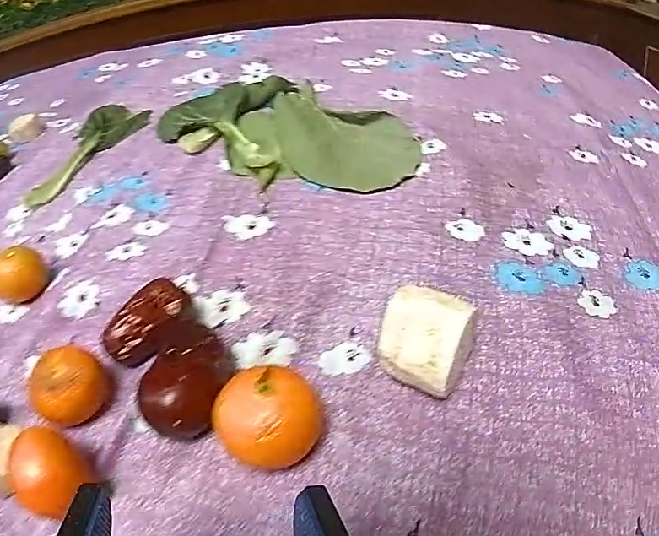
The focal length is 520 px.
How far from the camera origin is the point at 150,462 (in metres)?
0.173

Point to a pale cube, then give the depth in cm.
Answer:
[427,340], 18.1 cm

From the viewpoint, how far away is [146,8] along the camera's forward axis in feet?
3.691

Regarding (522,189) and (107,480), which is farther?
(522,189)

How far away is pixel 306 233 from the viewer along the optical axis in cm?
27.3

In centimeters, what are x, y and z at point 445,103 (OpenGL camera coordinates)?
(10.1, 13.6, -40.9)

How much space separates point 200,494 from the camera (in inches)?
6.42

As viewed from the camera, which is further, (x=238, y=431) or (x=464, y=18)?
(x=464, y=18)

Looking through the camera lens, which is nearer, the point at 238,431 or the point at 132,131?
the point at 238,431

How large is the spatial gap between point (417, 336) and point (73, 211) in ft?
0.790

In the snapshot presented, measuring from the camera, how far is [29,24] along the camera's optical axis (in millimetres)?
1169

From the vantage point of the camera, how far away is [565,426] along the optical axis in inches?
7.07

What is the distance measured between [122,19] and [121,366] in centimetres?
123.2

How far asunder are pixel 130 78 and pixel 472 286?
45.9 cm

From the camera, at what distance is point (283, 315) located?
228mm

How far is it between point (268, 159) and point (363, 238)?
0.085m

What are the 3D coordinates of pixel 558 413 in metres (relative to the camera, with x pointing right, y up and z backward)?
(0.093, -0.051, -0.185)

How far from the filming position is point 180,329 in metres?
0.195
